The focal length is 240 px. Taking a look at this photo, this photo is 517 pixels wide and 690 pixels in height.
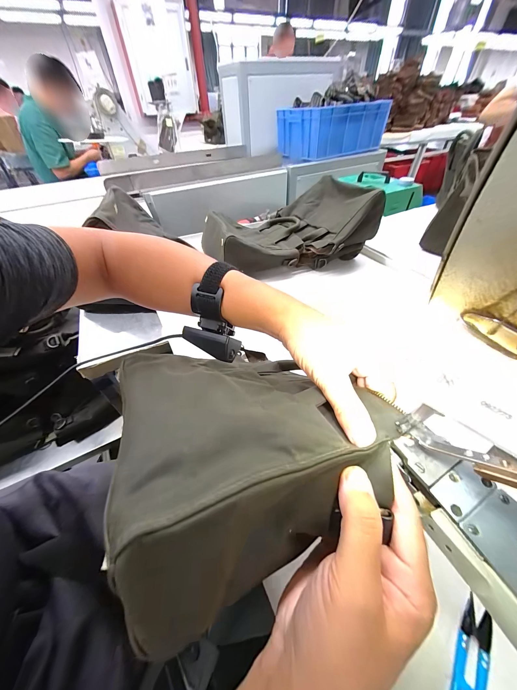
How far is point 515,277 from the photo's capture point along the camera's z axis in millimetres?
74

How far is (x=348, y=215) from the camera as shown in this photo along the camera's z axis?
585mm

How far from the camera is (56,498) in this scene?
0.353m

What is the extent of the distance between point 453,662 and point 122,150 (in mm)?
2321

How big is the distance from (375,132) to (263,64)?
2.375 feet

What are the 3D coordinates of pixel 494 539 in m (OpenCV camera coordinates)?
(0.143, 0.118, 0.144)

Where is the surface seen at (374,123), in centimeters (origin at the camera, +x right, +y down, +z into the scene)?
(65.1, -124.0, 133.0)

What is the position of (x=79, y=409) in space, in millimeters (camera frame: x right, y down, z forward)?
(-473, 170, 629)

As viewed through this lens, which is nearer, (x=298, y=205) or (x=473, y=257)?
(x=473, y=257)

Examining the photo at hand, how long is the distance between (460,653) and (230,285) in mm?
373

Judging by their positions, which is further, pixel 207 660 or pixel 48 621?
pixel 48 621

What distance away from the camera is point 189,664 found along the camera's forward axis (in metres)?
0.159

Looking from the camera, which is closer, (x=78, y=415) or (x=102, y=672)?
(x=102, y=672)

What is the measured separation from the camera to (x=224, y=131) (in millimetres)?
1908

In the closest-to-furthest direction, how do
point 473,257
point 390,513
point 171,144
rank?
1. point 473,257
2. point 390,513
3. point 171,144

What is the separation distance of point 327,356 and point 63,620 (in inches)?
16.04

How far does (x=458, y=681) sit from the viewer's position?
18.5 centimetres

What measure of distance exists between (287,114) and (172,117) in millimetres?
820

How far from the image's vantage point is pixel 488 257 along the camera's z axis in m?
0.078

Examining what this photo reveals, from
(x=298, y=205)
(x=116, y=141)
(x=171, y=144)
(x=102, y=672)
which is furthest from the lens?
(x=171, y=144)

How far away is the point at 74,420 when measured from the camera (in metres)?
0.611

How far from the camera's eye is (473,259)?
8.2cm

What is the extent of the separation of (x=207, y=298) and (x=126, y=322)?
15.26 inches
